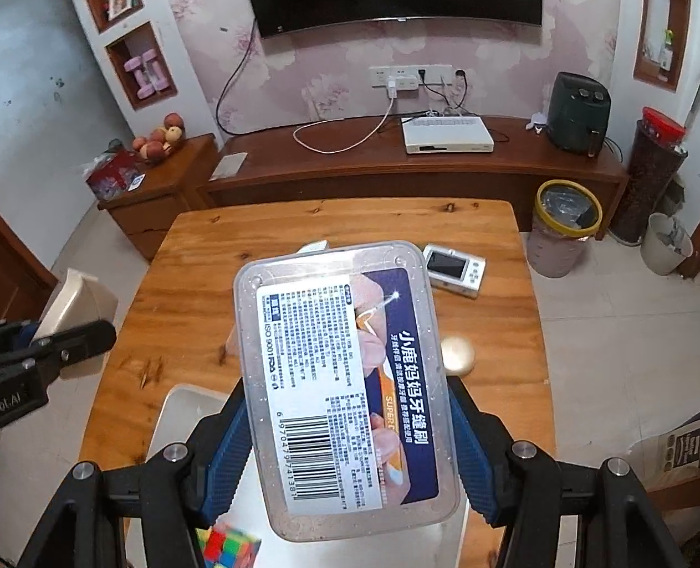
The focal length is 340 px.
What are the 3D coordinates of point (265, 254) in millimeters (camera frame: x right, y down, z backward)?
(-133, -46, -529)

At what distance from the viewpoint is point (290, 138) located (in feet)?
4.39

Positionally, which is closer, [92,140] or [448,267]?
[448,267]

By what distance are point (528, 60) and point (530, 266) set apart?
84.4 centimetres

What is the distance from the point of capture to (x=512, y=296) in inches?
16.57

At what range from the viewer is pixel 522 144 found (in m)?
1.10

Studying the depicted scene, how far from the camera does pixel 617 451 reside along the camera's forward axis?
0.73m

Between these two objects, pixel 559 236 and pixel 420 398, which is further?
pixel 559 236

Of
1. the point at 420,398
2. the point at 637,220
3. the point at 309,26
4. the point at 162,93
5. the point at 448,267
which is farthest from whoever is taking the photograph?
the point at 162,93

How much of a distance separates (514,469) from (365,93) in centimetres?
145.4

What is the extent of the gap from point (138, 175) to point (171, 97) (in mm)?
370

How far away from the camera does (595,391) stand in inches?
34.36

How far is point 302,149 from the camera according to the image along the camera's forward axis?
4.121 ft

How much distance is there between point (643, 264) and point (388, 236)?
1.38 metres

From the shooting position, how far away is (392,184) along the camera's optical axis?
116.8 centimetres

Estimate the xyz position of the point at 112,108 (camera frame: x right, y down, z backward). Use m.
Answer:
(-1.903, -1.430, -1.993)

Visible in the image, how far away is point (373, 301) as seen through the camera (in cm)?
9.2

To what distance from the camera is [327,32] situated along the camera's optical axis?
3.423 feet

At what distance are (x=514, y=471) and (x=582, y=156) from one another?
1399 millimetres

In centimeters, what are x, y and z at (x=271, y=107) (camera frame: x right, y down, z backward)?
(-34.5, -77.9, -133.8)

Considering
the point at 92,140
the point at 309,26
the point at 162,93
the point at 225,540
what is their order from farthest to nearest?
the point at 92,140 → the point at 162,93 → the point at 309,26 → the point at 225,540

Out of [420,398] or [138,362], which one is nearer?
[420,398]

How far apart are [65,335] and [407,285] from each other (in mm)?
162
